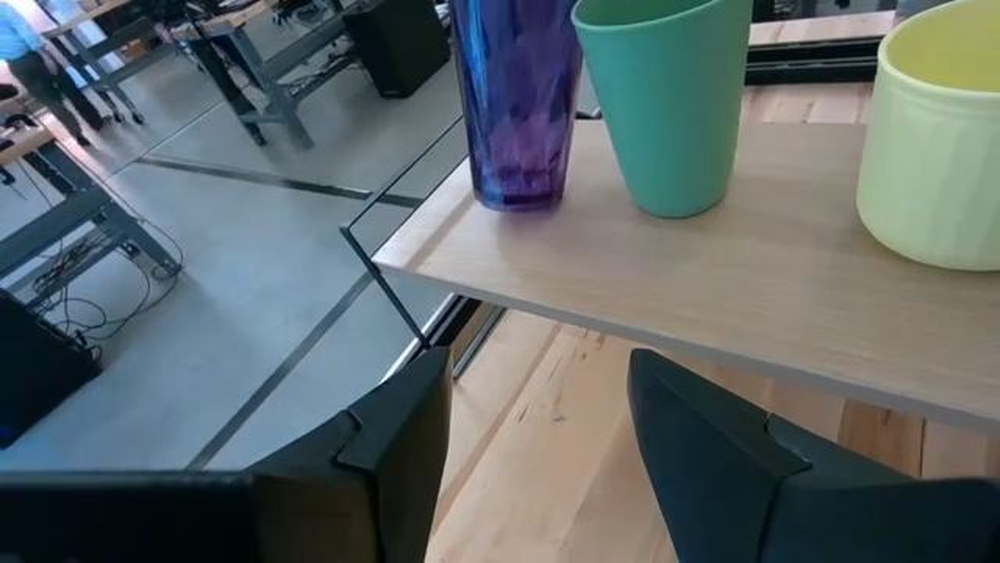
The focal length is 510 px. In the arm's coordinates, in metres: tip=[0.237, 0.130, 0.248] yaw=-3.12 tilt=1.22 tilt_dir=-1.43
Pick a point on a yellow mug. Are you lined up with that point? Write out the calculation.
Yellow mug: pixel (928, 182)
Where the gripper would land if lowered vertically: below the picture
Error right in the picture ≈ 0.147 m
Error up in the picture ≈ 0.110 m
Picture right, in the arm's axes = (cos(yaw), sin(yaw)) = (cos(-3.12), sin(-3.12)) = (-1.000, -0.022)
Picture up, in the arm's axes = (-sin(yaw), cos(yaw)) = (0.022, -1.000)
Move = error right × picture right + error up × picture up = 0.147 × (-1.000, -0.022) + 0.110 × (0.022, -1.000) = (-0.145, -0.113) m
Goal = tip + move = (0.237, 0.130) + (-0.145, -0.113) = (0.092, 0.017) m
Distance to move = √((-0.145)² + (-0.113)²) = 0.184 m
Lined up (within 0.02 m)? 0.184 ≥ 0.02, so no
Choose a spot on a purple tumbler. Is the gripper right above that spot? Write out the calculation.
Purple tumbler: pixel (516, 36)
Where the gripper would land if lowered vertically: below the picture
Error right in the picture ≈ -0.001 m
Error up in the picture ≈ 0.222 m
Picture right, in the arm's axes = (cos(yaw), sin(yaw)) = (cos(-3.12), sin(-3.12)) = (-1.000, -0.022)
Picture up, in the arm's axes = (-sin(yaw), cos(yaw)) = (0.022, -1.000)
Move = error right × picture right + error up × picture up = -0.001 × (-1.000, -0.022) + 0.222 × (0.022, -1.000) = (0.006, -0.222) m
Goal = tip + move = (0.237, 0.130) + (0.006, -0.222) = (0.243, -0.092) m
Distance to move = √(0.006² + (-0.222)²) = 0.222 m
Lined up (within 0.02 m)? 0.222 ≥ 0.02, so no
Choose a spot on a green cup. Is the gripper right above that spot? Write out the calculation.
Green cup: pixel (664, 46)
Where the gripper would land if lowered vertically: below the picture
Error right in the picture ≈ 0.064 m
Error up in the picture ≈ 0.166 m
Picture right, in the arm's axes = (cos(yaw), sin(yaw)) = (cos(-3.12), sin(-3.12)) = (-1.000, -0.022)
Picture up, in the arm's axes = (-sin(yaw), cos(yaw)) = (0.022, -1.000)
Move = error right × picture right + error up × picture up = 0.064 × (-1.000, -0.022) + 0.166 × (0.022, -1.000) = (-0.060, -0.167) m
Goal = tip + move = (0.237, 0.130) + (-0.060, -0.167) = (0.177, -0.037) m
Distance to move = √((-0.060)² + (-0.167)²) = 0.177 m
Lined up (within 0.02 m)? 0.177 ≥ 0.02, so no
